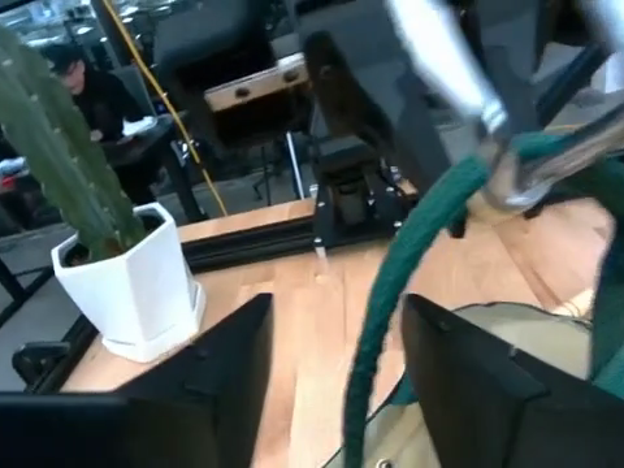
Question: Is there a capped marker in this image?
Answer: No

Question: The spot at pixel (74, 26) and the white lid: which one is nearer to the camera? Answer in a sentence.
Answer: I don't see a white lid.

